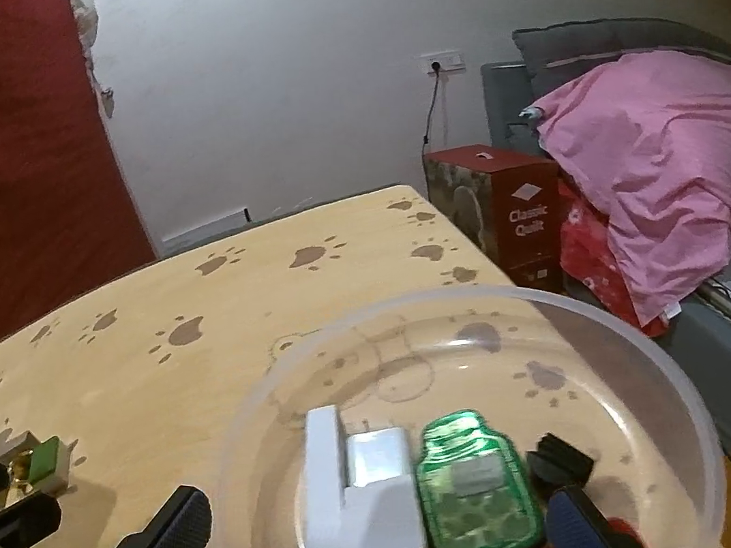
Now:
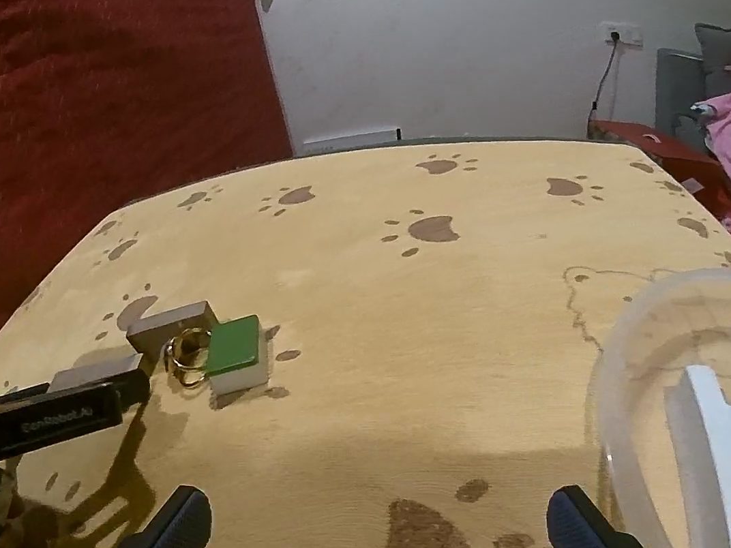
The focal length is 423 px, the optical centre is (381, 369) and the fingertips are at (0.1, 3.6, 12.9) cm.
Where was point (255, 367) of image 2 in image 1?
[53, 474]
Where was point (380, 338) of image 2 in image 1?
[130, 437]
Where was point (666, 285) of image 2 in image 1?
[318, 339]
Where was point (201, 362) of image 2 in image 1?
[30, 475]
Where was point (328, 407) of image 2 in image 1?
[95, 495]
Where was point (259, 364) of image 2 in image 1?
[57, 471]
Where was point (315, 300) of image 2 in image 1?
[97, 414]
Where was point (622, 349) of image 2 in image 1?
[263, 410]
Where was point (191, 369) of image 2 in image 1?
[27, 481]
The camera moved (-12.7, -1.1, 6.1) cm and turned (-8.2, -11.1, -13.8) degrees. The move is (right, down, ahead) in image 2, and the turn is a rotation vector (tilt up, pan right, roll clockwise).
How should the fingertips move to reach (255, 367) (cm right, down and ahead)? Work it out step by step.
Match in image 1: (53, 474)
Lens distortion: too large to triangulate
Depth by eye ≈ 21.0 cm
Right of the camera ≈ -6.5 cm
Down from the camera ≈ -0.1 cm
Offset = (right, down, depth) - fingertips = (-6.5, -0.1, 21.0) - (0.1, 3.6, 12.9) = (-6.6, -3.7, 8.1) cm
Would the fingertips close on that exact spot? no
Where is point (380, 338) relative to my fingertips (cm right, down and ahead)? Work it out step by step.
Match in image 1: (130, 437)
Lens distortion: too large to triangulate
Depth by eye ≈ 23.0 cm
Right of the camera = (x - centre x) × depth / focal length = (380 - 381) × 23.0 / 423 = -0.1 cm
Down from the camera = (y - centre y) × depth / focal length = (338 - 369) × 23.0 / 423 = -1.7 cm
Offset = (right, down, depth) - fingertips = (-0.1, -1.7, 23.0) - (0.1, 3.6, 12.9) = (-0.2, -5.3, 10.1) cm
Would the fingertips close on that exact spot? no
